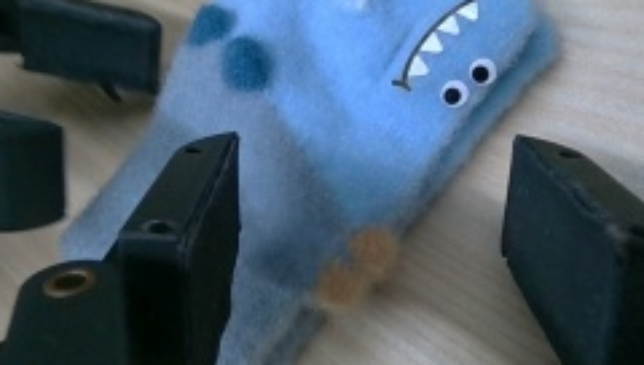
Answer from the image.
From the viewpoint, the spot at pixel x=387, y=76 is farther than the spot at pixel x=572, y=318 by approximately 5.3 centimeters.
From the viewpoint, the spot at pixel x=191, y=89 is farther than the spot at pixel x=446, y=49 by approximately 2.2 centimeters.
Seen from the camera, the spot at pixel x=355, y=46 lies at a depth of 13.9 centimeters.
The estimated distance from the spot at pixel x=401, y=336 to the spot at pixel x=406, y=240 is 2.0 centimeters.
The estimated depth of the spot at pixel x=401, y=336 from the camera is 12.6 centimeters.
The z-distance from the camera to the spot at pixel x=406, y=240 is 13.1 centimeters.
